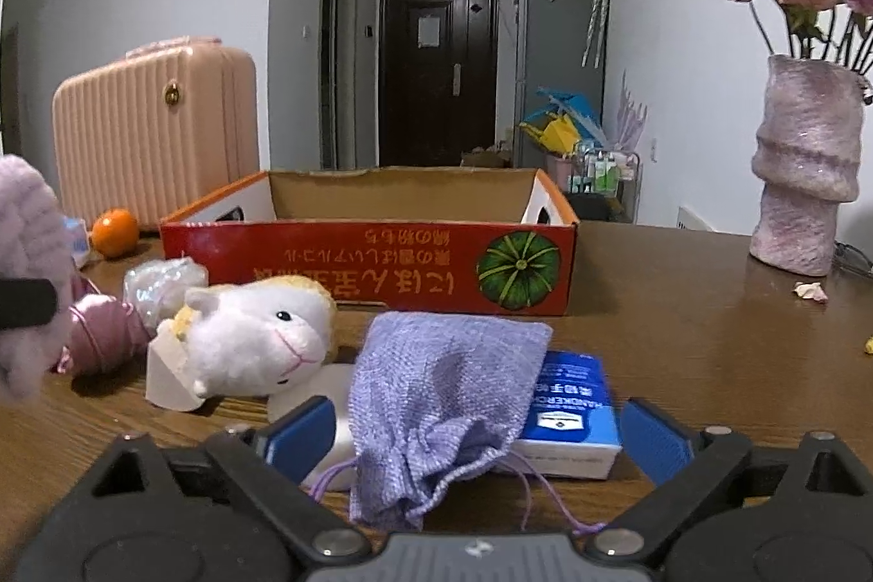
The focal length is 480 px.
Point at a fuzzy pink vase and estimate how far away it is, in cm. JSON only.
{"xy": [806, 163], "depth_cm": 39.9}
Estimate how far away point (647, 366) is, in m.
0.286
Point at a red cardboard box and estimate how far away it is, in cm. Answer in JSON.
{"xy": [402, 238], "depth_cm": 31.7}
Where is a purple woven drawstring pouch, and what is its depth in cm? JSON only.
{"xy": [441, 389], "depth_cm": 17.5}
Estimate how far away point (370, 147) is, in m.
4.441
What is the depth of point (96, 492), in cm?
5.7
